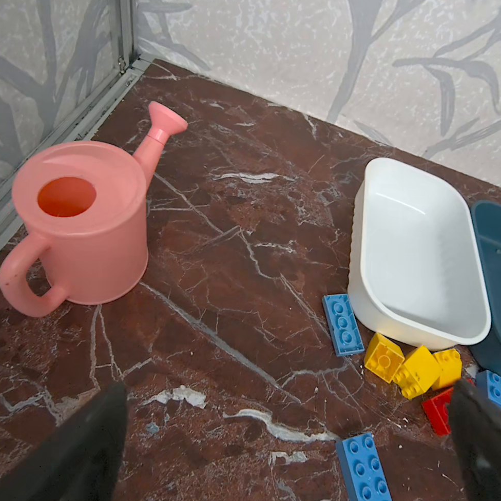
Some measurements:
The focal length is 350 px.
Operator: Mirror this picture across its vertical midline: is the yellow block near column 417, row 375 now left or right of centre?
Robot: Left.
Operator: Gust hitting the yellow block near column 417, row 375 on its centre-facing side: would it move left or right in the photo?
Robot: Right.
